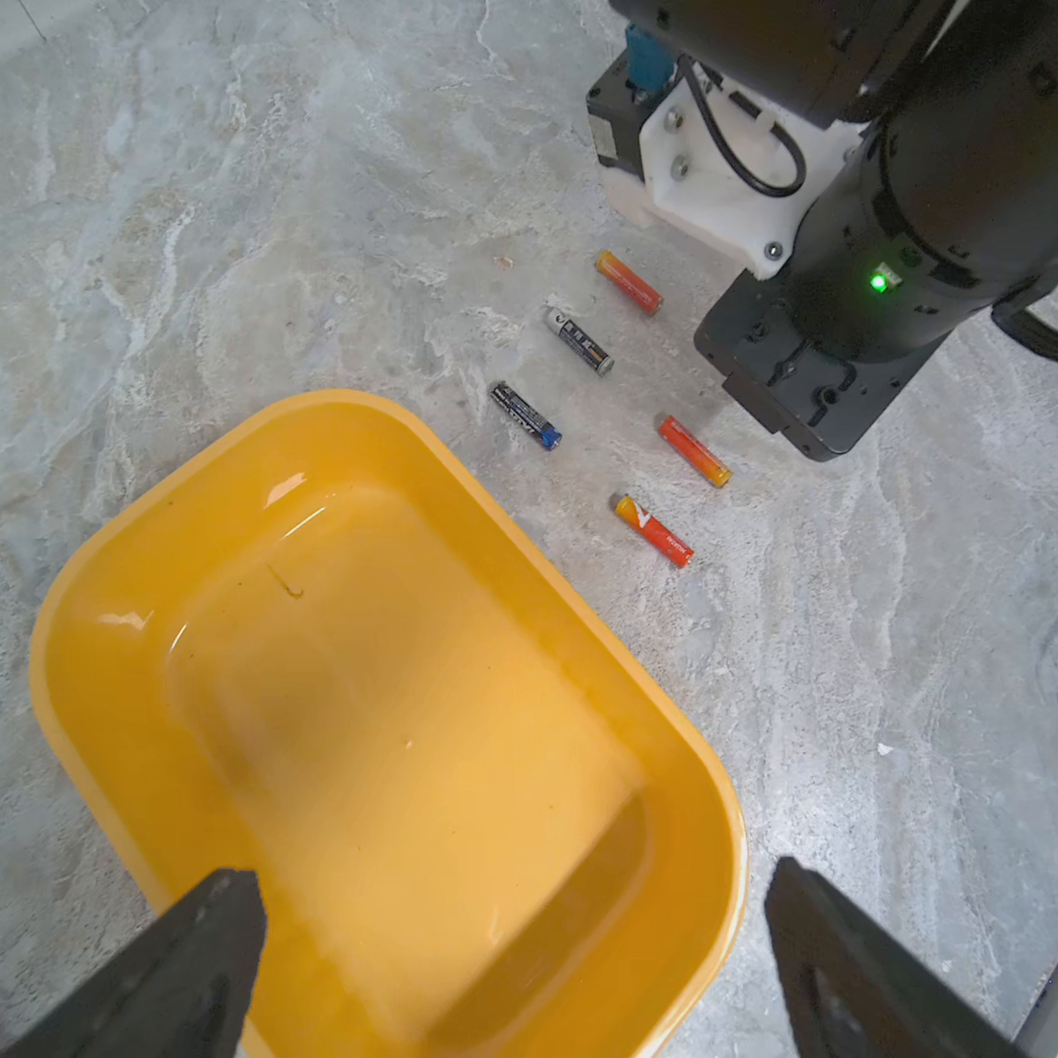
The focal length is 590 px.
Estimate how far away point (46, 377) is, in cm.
29.0
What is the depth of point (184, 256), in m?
0.312
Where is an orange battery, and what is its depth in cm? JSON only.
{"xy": [609, 266], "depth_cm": 31.9}
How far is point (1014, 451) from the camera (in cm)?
31.5
